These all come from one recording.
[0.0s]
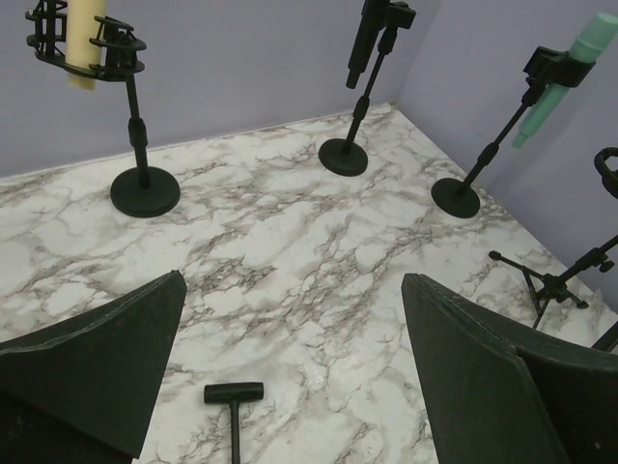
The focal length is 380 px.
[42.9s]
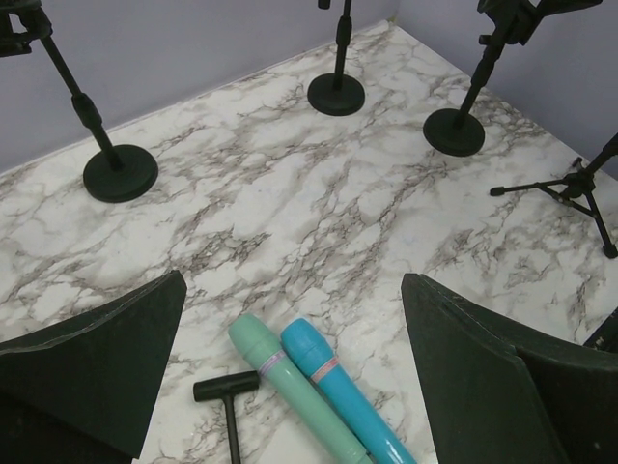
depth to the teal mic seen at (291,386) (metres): 0.415
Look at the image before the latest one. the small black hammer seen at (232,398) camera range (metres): 0.456
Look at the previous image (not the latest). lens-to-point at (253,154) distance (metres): 0.770
